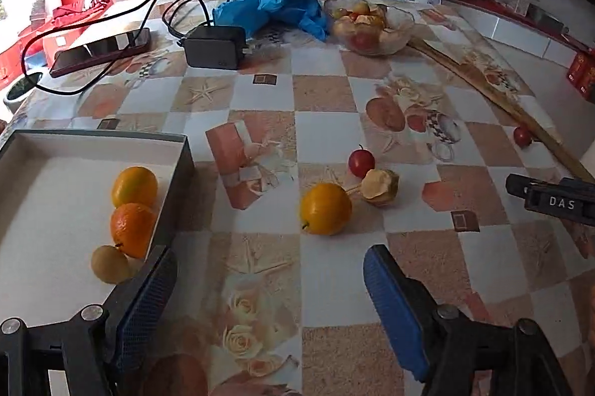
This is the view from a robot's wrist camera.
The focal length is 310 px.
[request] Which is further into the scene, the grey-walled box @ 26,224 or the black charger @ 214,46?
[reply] black charger
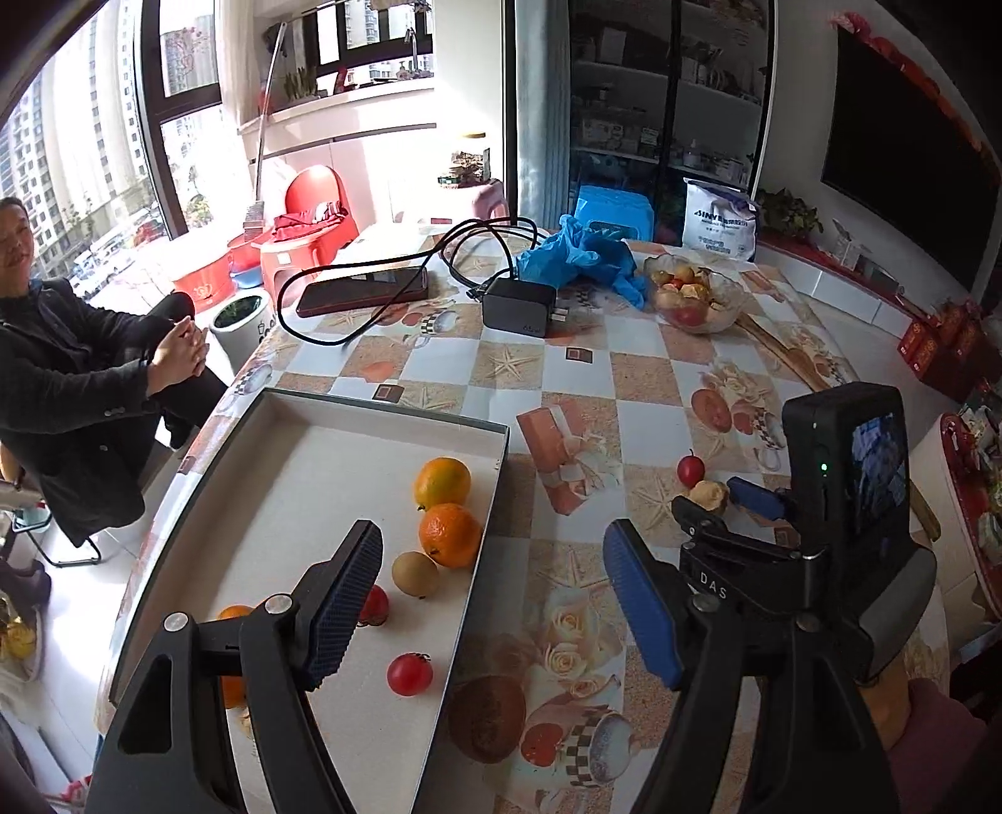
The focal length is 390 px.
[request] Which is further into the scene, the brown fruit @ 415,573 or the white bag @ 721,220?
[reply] white bag
